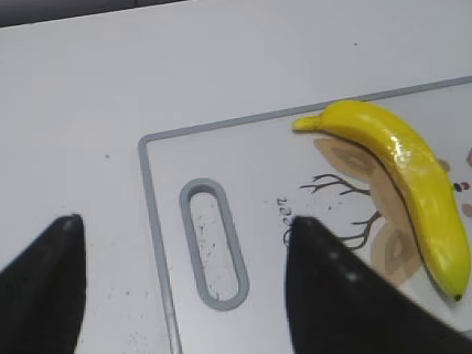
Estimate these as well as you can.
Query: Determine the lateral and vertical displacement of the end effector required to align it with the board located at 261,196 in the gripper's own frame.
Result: Right by 6.8 cm, down by 15.6 cm
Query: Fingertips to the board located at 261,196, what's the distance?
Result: 35.0 cm
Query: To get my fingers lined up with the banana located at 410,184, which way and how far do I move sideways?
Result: Right by 18.0 cm
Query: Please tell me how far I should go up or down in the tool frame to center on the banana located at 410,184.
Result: Down by 13.0 cm
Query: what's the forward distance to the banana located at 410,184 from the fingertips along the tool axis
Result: 28.2 cm
